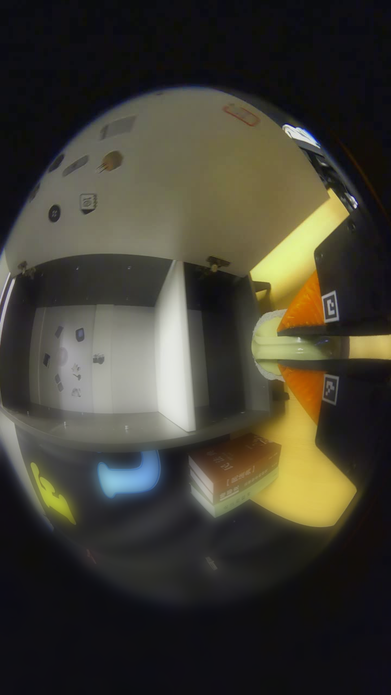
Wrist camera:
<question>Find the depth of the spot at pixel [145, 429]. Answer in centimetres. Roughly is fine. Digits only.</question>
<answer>30</answer>
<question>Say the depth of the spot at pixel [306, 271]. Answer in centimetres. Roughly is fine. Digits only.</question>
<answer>34</answer>
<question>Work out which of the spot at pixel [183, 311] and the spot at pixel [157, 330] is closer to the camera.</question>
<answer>spot at pixel [183, 311]</answer>
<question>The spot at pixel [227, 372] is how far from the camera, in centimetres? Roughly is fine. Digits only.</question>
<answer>47</answer>
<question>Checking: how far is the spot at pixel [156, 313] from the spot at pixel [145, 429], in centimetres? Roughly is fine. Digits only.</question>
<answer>35</answer>
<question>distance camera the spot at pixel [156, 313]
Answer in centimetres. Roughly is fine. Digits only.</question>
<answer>53</answer>
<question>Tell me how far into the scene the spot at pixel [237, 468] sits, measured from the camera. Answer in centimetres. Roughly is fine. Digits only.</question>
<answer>35</answer>
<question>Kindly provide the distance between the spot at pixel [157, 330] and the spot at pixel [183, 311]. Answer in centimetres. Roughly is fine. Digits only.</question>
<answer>23</answer>
